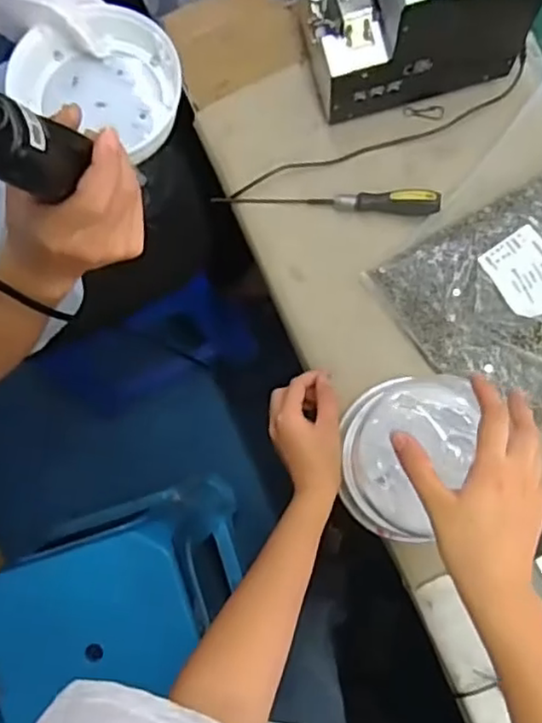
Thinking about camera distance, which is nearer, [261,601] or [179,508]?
[261,601]

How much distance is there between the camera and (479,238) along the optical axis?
0.612 meters

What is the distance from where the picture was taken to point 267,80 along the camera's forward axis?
2.242 feet

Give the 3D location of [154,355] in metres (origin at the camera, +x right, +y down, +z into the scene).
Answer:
(-0.203, 0.000, 1.157)

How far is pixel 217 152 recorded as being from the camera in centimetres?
67.1

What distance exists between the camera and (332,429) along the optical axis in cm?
58.0

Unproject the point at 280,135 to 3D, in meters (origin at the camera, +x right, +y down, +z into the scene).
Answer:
(0.011, -0.214, 0.670)

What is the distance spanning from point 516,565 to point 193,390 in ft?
3.690

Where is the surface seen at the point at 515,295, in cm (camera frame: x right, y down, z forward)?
(22.1, -5.5, 59.8)

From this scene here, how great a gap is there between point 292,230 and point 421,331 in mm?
158

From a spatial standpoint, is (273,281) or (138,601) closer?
(273,281)

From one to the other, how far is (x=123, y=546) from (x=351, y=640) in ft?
1.753

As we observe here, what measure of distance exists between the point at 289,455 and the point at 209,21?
0.442 metres

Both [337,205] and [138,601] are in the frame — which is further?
[138,601]

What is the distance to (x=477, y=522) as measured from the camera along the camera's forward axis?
39.4 centimetres

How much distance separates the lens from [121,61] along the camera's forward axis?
0.655 metres

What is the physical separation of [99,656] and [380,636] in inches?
21.09

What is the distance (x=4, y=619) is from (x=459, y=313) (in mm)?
695

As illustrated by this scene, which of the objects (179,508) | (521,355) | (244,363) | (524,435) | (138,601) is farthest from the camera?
(244,363)

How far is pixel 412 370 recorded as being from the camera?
621 millimetres

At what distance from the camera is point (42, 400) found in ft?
4.633

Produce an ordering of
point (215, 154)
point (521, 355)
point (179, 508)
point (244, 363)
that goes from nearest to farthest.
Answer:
point (521, 355), point (215, 154), point (179, 508), point (244, 363)

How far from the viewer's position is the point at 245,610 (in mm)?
462
